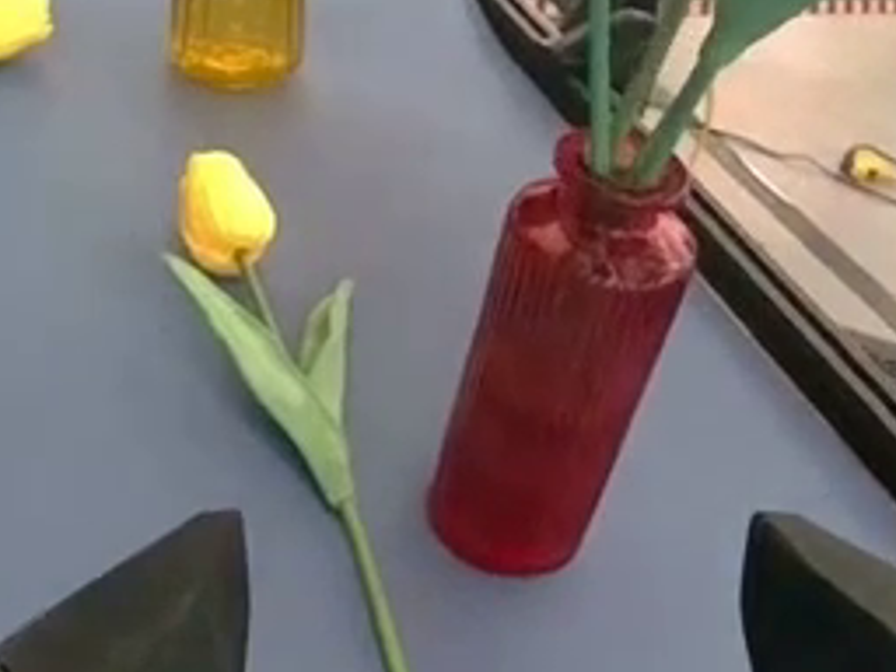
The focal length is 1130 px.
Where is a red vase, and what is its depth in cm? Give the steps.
Pixel: (596, 243)
Edge pixels: (473, 334), (645, 385)
Size in pixels = √((645 − 473)² + (385 − 334)²) = 179 px
Real size ≈ 4.9 cm
Distance = focal length × real size / size in pixels = 1130 × 4.9 / 179 = 30.9 cm
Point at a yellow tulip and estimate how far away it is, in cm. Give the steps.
Pixel: (229, 222)
Edge pixels: (180, 213), (274, 213)
Size in pixels = 274 − 180 = 94 px
Real size ≈ 3.6 cm
Distance = focal length × real size / size in pixels = 1130 × 3.6 / 94 = 43.3 cm
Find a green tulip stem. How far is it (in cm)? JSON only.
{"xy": [355, 526], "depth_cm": 35.3}
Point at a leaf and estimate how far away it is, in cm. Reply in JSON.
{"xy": [260, 362], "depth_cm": 37.8}
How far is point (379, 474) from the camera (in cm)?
37.7
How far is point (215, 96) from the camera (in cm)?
54.1
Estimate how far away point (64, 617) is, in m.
0.079
